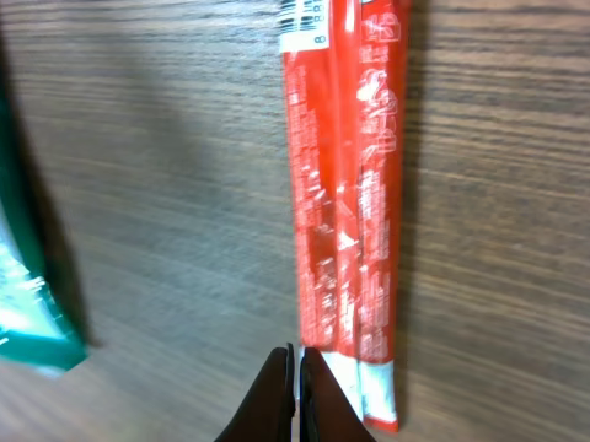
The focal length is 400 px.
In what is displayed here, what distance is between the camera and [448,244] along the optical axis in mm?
102

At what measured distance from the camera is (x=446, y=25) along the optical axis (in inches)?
3.39

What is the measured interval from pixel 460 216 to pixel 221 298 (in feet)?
0.290

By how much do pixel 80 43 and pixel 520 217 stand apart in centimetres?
14.8

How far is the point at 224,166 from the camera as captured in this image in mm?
126

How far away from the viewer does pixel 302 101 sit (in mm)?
99

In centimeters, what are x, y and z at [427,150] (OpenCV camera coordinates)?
(3.2, -1.7, 9.7)

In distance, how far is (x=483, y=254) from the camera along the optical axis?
9.9cm

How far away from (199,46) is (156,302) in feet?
0.337

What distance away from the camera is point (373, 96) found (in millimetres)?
92

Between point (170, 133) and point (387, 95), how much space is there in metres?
0.075

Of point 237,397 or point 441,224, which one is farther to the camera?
point 237,397

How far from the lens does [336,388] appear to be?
7.1cm

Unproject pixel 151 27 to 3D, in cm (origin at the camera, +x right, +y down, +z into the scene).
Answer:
(-4.4, -6.0, 12.2)

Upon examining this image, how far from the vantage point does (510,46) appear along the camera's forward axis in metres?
0.082

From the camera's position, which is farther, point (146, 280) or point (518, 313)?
point (146, 280)

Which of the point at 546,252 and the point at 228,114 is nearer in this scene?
the point at 546,252
